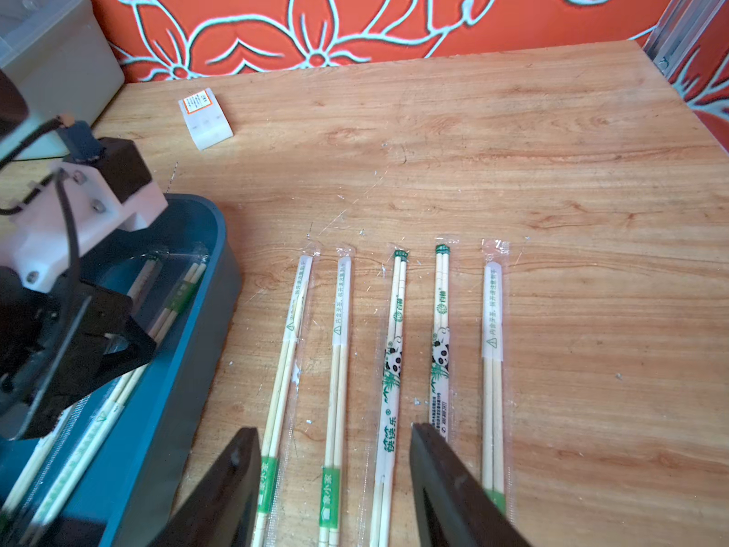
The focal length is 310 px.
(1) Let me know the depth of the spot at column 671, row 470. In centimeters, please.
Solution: It's 19.4 centimetres away.
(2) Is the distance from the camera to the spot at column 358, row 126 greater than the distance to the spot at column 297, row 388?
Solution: yes
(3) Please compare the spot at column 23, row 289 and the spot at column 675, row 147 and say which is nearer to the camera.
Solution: That would be the spot at column 23, row 289.
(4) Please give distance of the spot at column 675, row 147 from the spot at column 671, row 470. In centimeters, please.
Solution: About 27.8 centimetres, straight-line.
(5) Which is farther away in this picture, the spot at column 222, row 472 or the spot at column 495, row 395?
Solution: That's the spot at column 495, row 395.
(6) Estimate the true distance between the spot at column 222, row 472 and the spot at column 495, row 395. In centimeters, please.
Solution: Somewhere around 18.8 centimetres.
